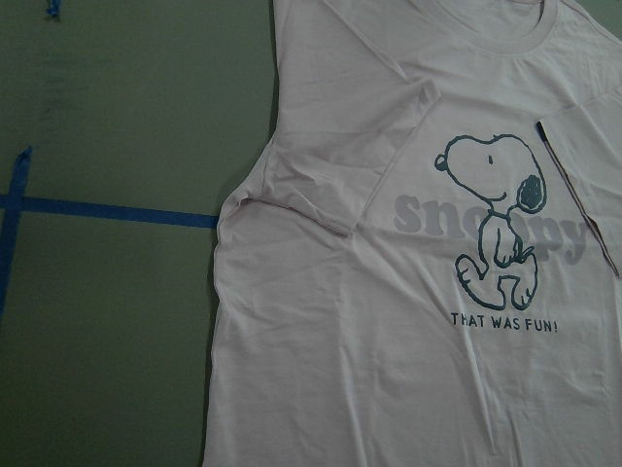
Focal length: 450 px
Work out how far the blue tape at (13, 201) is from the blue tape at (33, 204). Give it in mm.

13 mm.

